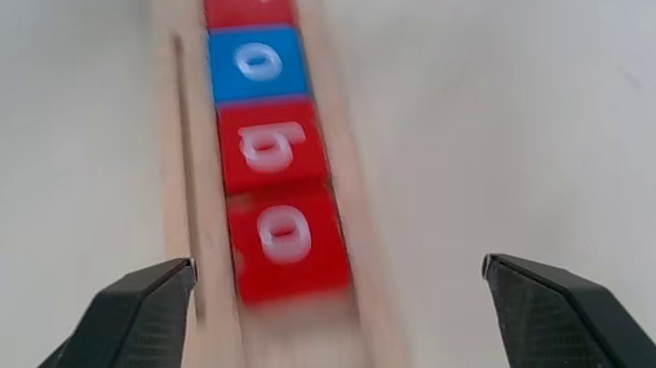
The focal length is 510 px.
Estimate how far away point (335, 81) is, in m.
0.18
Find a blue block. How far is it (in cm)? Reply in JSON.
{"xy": [256, 63], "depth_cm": 17.8}
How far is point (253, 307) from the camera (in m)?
0.15
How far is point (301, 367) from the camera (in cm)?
14.1
